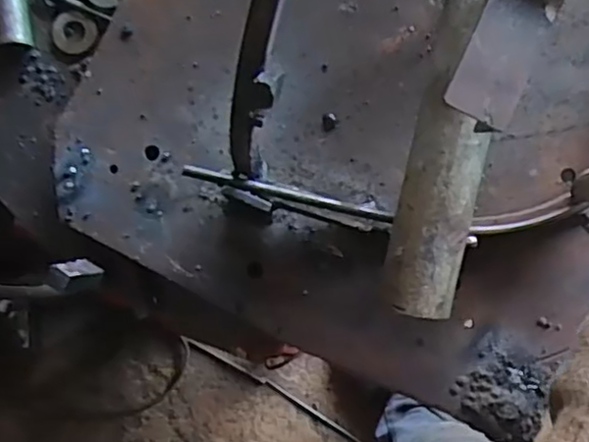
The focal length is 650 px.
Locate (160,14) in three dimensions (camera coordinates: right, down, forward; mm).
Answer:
(-68, -105, 338)

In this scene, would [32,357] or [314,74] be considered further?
[32,357]

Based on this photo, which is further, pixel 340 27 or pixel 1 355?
pixel 1 355

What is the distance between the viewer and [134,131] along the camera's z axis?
337mm

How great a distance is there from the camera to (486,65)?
222mm

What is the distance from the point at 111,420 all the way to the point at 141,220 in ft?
3.14

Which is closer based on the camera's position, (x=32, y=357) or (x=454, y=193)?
(x=454, y=193)

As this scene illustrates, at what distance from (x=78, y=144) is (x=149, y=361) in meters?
0.89

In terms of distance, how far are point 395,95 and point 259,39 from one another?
0.365 ft

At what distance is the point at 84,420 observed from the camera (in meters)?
1.18

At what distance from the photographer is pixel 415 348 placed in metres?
0.32

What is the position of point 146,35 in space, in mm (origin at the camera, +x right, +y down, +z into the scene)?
(-75, -94, 338)

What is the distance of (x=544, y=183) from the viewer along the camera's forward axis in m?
0.32

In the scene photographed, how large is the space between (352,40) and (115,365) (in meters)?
0.98

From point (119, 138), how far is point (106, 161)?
0.01 meters

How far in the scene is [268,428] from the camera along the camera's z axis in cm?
114.7

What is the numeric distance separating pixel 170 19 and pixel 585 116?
0.705 feet

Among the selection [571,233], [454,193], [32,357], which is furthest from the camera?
[32,357]

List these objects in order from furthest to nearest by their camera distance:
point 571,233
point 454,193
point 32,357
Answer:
point 32,357 > point 571,233 > point 454,193

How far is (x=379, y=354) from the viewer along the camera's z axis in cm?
31.7

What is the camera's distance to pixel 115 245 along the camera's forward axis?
0.34 meters

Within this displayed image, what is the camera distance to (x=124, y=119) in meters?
0.34

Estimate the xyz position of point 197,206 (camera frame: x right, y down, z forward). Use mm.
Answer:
(-49, -7, 334)
